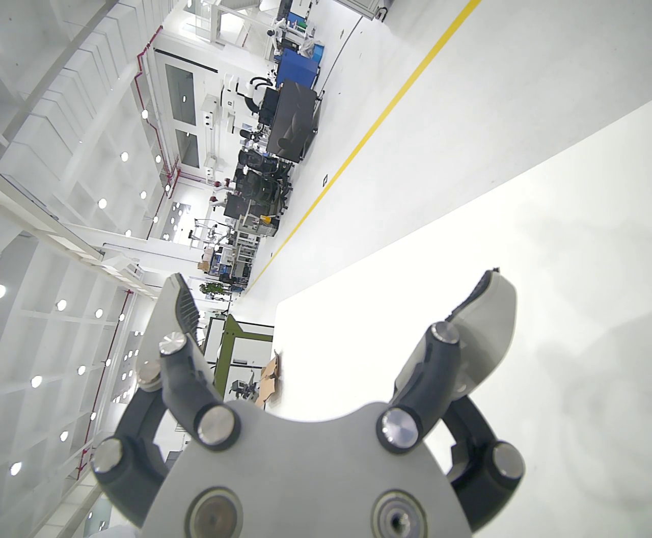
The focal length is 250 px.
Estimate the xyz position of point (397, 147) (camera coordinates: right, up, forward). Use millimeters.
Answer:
(516, 738, 1552)

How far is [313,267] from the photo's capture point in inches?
96.51

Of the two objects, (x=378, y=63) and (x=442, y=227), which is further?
(x=378, y=63)

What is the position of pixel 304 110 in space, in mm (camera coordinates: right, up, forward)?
(-176, 1824, 2881)

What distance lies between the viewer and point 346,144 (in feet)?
7.855

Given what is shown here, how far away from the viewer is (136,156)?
18.041 feet

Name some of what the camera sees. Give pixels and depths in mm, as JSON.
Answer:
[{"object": "carton", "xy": [271, 378], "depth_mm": 724}]

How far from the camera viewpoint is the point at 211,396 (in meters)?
0.065

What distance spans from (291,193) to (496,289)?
386.5 cm

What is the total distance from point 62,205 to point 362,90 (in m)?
5.156

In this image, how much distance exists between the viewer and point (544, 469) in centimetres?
13.9

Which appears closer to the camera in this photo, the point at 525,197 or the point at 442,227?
the point at 525,197

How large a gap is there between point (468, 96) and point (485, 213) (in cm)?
123.3

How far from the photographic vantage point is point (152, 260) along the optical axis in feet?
15.796

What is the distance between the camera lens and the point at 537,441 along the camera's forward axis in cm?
14.8

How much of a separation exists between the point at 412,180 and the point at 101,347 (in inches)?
303.04

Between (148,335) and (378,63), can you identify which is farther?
(378,63)

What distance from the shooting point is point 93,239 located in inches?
177.25
